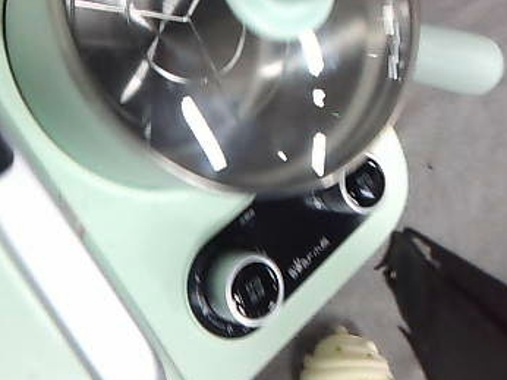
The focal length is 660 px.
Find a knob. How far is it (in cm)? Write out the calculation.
Pixel: (245, 282)
Endpoints: (207, 276), (281, 298)
Size in pixels = sqrt((281 - 207)^2 + (298 - 276)^2) = 77 px
True size: about 3.7 cm
Distance from the camera = focal length * true size / size in pixels = 660 * 3.7 / 77 = 31.7 cm
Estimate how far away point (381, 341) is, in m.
0.43
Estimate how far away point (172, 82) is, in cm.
25.0
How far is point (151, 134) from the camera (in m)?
0.23
